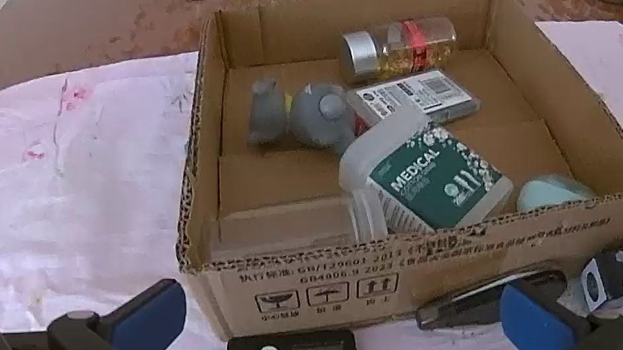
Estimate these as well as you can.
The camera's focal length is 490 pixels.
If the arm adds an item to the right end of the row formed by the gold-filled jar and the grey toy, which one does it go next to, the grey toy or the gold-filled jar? the gold-filled jar
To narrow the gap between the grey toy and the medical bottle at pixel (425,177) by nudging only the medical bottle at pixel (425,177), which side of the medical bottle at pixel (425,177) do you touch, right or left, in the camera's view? right
